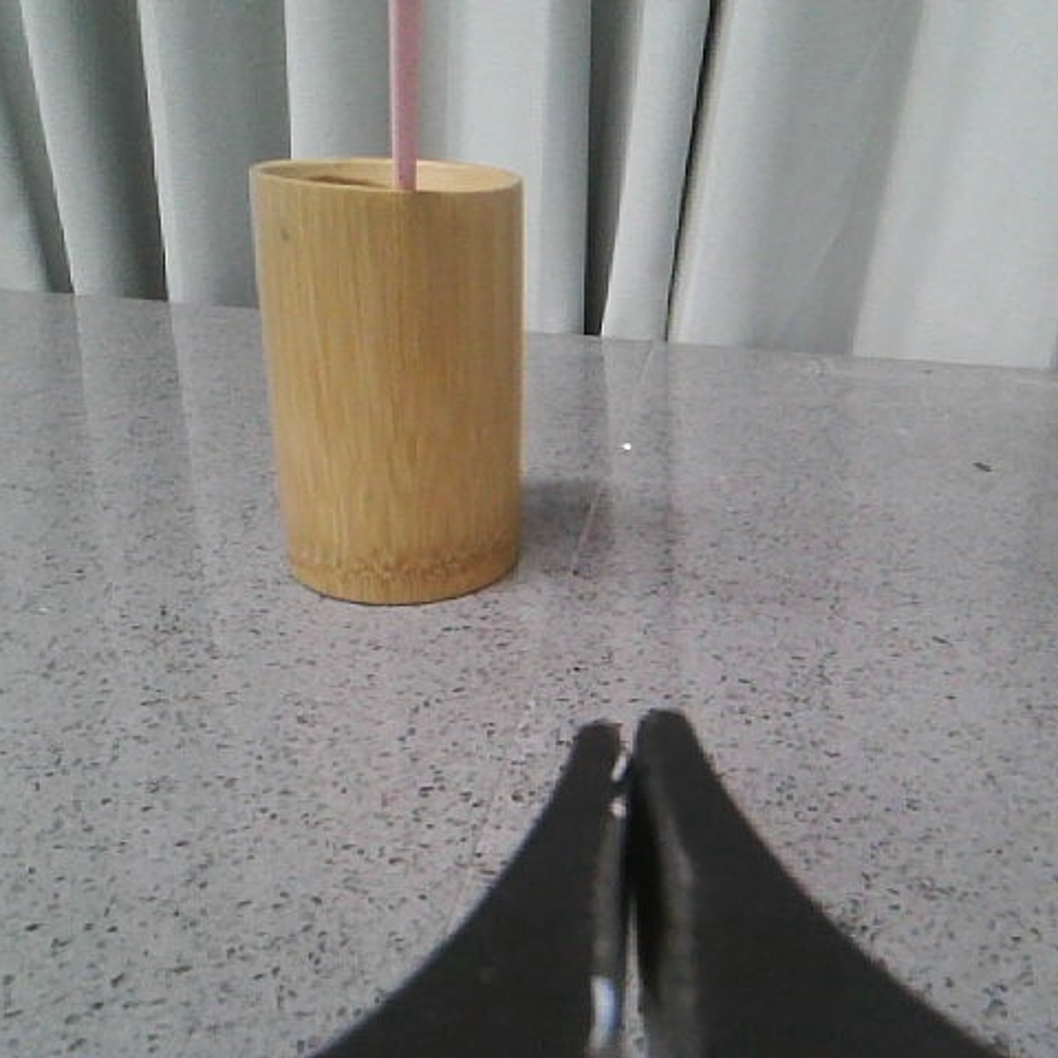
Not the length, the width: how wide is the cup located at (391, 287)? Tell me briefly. I'd estimate 7.6 cm.
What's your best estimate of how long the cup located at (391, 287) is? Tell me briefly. Somewhere around 14.9 cm.
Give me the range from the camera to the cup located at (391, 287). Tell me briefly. 30.3 cm, roughly.
